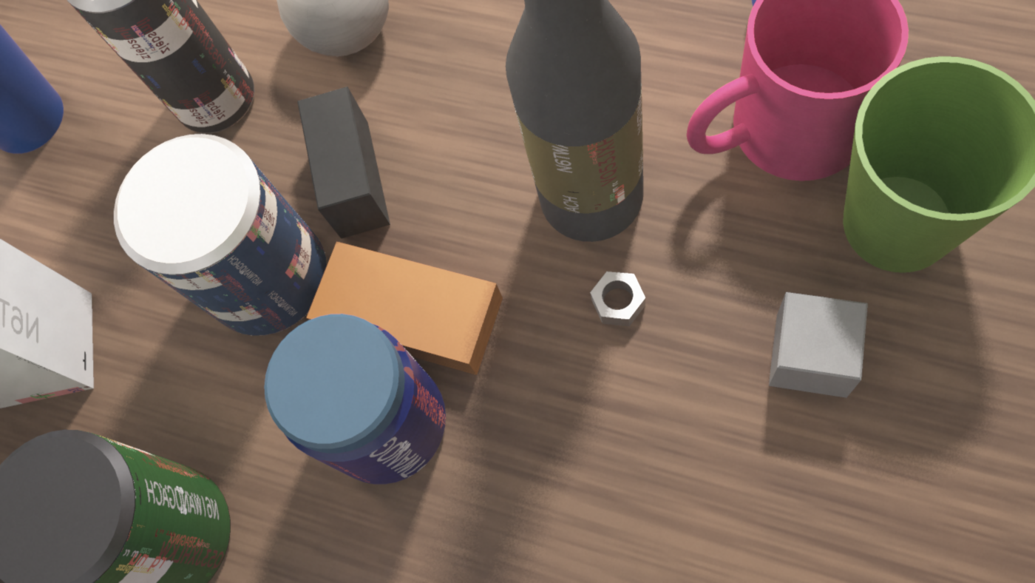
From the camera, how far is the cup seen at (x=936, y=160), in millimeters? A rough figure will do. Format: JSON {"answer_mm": 506}
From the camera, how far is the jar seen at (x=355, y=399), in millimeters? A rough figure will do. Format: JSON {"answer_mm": 428}
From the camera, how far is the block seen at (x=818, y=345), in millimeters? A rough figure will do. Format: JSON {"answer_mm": 469}
